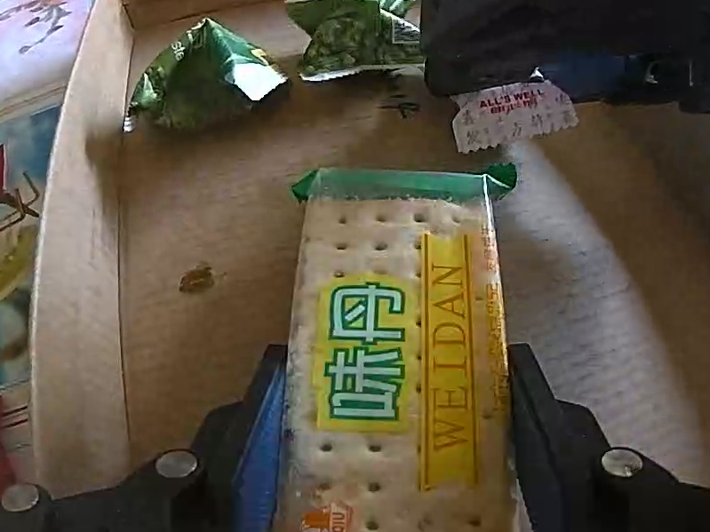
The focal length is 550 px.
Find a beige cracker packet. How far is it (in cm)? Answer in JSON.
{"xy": [399, 472], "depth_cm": 9.3}
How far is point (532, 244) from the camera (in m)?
0.16
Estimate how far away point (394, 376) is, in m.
0.10
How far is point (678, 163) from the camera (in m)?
0.19
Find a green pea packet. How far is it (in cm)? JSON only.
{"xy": [211, 75], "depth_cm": 15.9}
